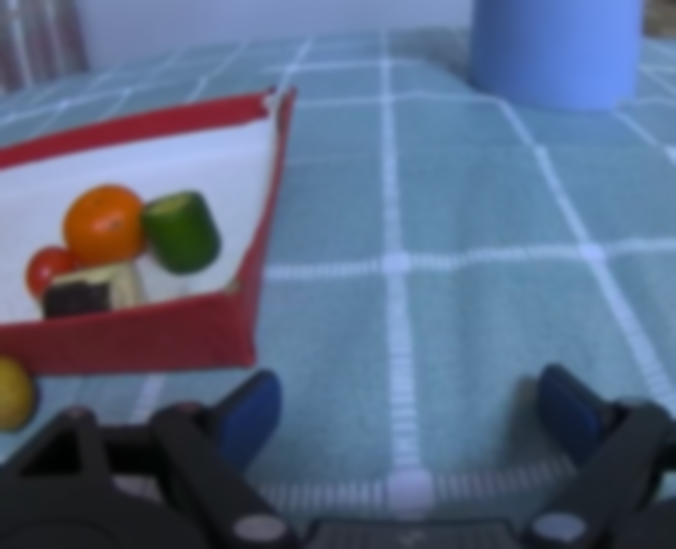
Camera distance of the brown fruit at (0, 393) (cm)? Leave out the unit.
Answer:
15.1
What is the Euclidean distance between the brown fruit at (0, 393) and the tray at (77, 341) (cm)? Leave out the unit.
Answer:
3.7
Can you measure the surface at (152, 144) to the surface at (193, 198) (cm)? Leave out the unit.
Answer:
12.7
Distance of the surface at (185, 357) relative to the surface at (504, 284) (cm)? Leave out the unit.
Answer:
12.6
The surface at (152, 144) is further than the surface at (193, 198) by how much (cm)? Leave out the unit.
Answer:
9.9
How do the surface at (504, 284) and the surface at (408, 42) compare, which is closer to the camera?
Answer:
surface at (504, 284)
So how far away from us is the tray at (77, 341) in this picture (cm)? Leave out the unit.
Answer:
16.5
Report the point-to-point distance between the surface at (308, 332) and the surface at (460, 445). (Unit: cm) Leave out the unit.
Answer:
7.2
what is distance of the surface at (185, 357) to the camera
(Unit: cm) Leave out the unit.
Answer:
17.3
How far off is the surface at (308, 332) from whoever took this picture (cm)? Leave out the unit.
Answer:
19.0
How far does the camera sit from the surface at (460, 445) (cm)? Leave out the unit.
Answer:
14.3
